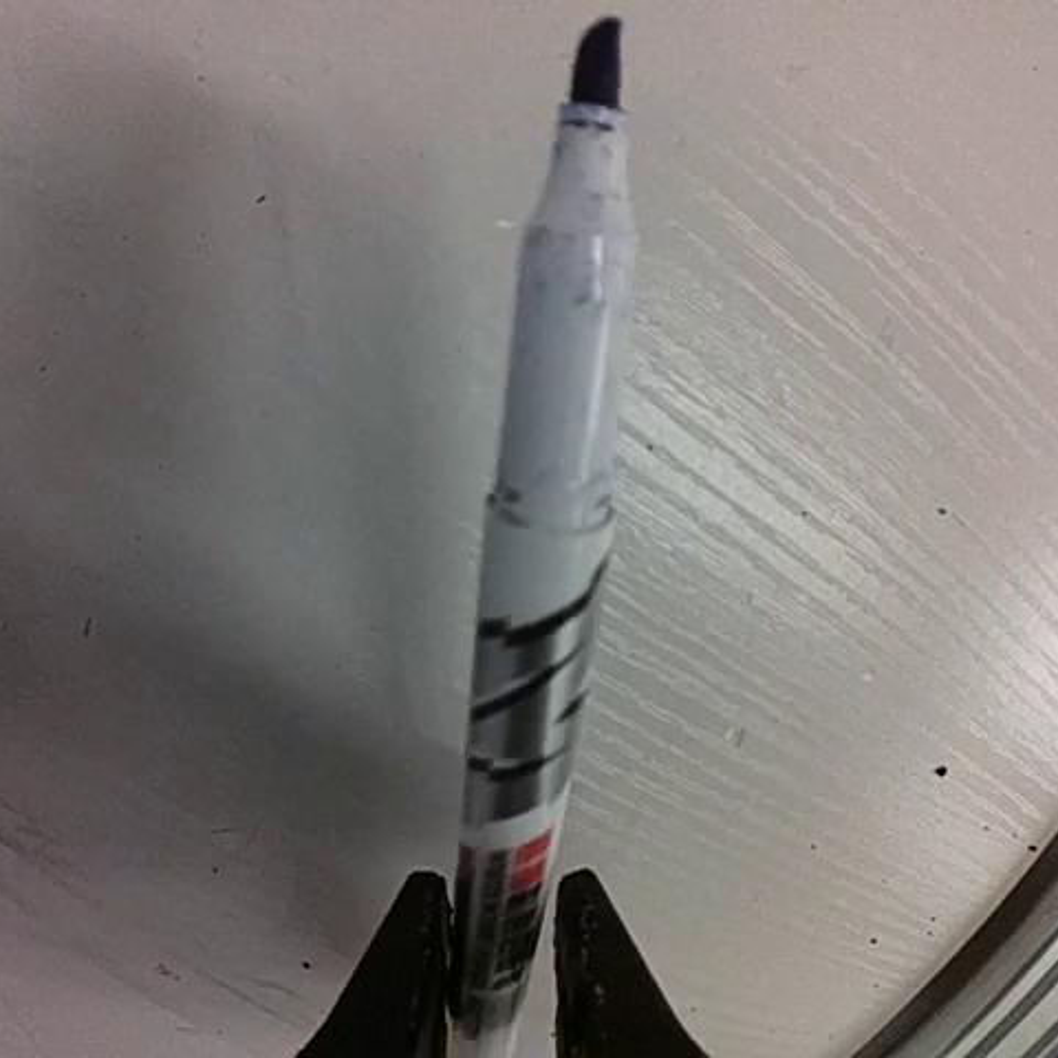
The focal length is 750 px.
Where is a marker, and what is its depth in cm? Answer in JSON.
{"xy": [552, 501], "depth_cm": 8.6}
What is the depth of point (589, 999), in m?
0.06
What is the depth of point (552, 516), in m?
0.09
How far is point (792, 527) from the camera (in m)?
0.10
